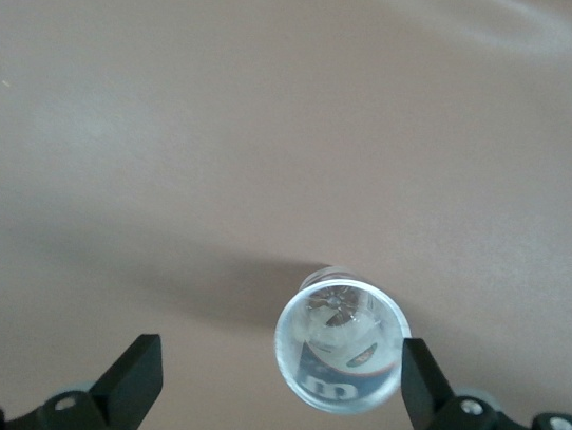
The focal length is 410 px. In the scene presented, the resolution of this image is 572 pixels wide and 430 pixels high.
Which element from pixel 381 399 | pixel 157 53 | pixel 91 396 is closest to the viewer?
pixel 91 396

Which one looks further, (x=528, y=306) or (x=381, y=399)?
(x=528, y=306)

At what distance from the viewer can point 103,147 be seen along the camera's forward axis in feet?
1.515

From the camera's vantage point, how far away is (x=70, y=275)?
45.5cm

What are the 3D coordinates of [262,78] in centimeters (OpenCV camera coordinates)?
(-2.6, -15.3, 45.9)

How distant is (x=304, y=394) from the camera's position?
24.0 centimetres

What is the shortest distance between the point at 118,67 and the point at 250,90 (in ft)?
0.499

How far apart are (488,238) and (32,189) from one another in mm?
505

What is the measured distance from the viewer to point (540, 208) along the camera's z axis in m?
0.436

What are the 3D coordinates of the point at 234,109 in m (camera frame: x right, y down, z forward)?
(-0.057, -0.118, 0.458)

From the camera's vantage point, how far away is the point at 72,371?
448 mm

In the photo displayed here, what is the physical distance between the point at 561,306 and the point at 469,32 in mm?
324

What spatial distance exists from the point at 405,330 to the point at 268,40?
1.130 feet

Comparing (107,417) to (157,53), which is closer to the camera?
(107,417)

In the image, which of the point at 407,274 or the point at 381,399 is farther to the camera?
the point at 407,274

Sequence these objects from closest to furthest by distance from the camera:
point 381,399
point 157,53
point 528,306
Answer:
point 381,399 → point 528,306 → point 157,53

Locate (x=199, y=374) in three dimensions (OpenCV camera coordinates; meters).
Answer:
(-0.091, 0.169, 0.442)

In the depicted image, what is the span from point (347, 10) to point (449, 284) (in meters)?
0.329

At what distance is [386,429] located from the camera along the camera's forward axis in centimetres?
43.0

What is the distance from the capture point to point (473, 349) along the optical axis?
1.413ft

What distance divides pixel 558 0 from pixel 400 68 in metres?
0.203

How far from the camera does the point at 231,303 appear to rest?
0.445 m

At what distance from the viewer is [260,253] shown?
0.447 m
